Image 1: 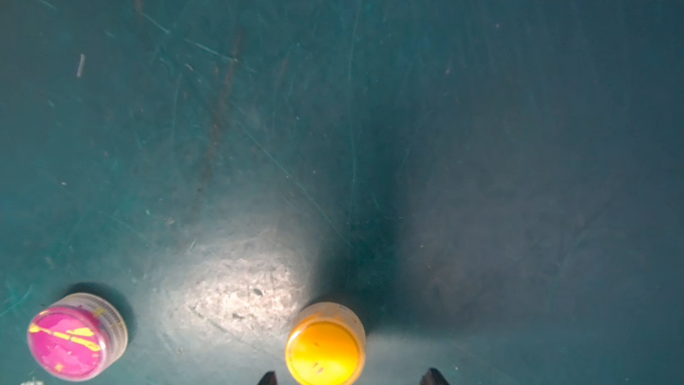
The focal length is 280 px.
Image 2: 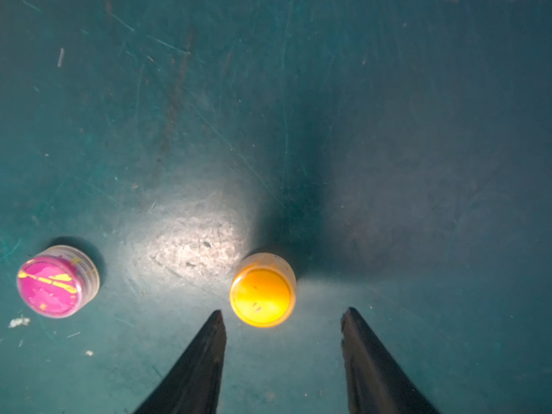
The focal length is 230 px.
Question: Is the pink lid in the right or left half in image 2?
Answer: left

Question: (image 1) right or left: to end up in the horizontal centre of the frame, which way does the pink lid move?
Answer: right

